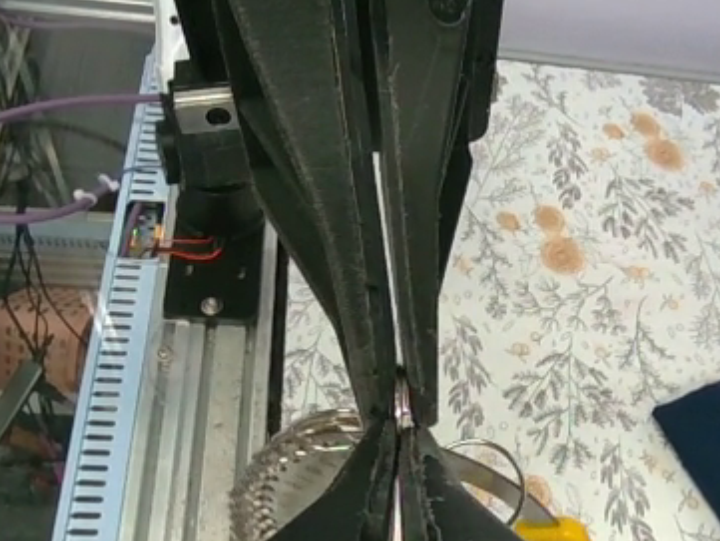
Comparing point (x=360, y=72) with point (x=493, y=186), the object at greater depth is point (x=493, y=186).
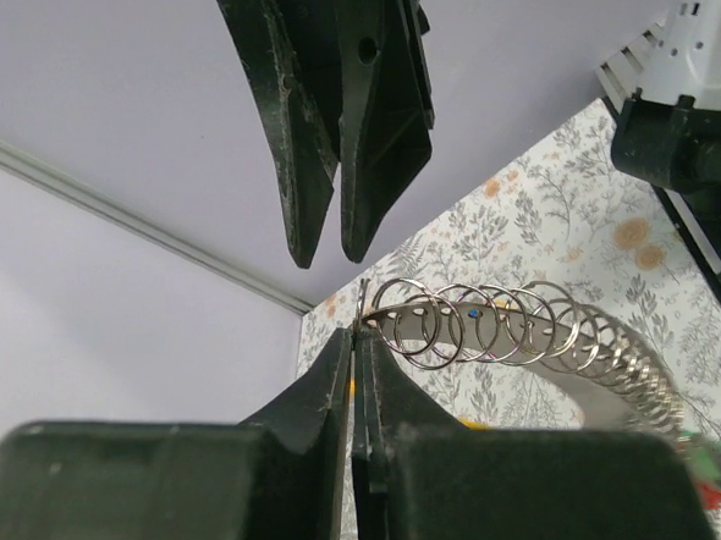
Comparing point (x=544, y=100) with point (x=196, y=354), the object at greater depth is point (x=196, y=354).
